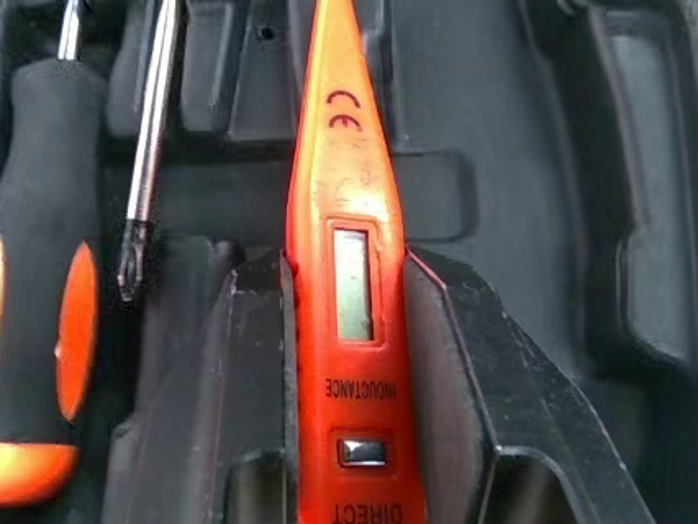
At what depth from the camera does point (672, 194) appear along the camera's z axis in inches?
4.24

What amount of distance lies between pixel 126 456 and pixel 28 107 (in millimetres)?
69

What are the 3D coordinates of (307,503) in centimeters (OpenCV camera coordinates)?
(-0.5, 2.9, 7.8)

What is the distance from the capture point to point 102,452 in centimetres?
10.8

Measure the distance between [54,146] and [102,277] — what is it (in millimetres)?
27

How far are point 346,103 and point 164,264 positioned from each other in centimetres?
4.2

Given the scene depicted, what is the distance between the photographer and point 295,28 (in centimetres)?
12.4

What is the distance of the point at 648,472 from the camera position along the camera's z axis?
10.7cm

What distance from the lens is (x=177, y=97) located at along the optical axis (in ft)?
0.42

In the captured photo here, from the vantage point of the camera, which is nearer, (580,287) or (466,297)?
(466,297)

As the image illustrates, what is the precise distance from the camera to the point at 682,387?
0.10m

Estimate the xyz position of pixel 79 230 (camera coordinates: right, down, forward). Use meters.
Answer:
(-0.049, -0.006, 0.113)

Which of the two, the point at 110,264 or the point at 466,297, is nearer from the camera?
the point at 466,297

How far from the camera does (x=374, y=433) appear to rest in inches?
3.23

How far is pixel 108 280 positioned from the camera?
0.12 metres

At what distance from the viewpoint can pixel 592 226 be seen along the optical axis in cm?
12.0

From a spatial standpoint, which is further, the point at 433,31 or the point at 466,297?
the point at 433,31

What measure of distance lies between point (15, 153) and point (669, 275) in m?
0.12

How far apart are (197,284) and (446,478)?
5.6 centimetres

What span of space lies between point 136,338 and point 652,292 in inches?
3.37

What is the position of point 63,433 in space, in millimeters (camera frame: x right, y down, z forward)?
(-47, 28, 103)
